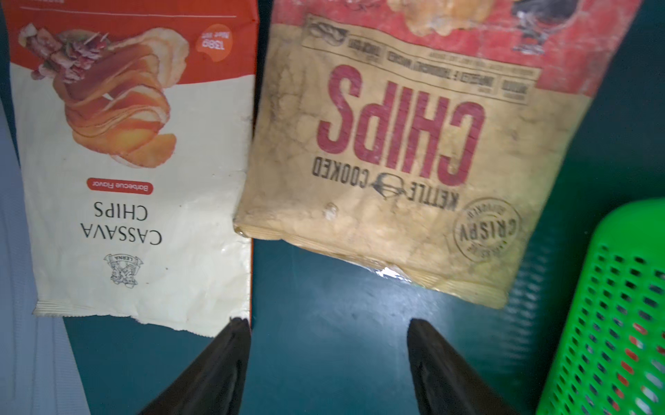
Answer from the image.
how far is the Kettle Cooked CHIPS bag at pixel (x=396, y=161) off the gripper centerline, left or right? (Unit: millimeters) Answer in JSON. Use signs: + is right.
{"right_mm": 46}
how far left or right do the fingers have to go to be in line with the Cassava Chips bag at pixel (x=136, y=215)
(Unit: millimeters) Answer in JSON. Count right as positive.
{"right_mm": -148}
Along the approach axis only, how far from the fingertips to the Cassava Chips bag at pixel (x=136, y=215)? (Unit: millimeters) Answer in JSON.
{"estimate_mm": 92}
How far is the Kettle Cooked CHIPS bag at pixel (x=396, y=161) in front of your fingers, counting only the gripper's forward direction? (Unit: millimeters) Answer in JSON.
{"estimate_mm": 92}
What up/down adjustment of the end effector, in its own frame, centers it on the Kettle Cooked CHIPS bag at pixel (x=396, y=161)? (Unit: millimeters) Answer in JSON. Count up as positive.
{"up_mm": 39}
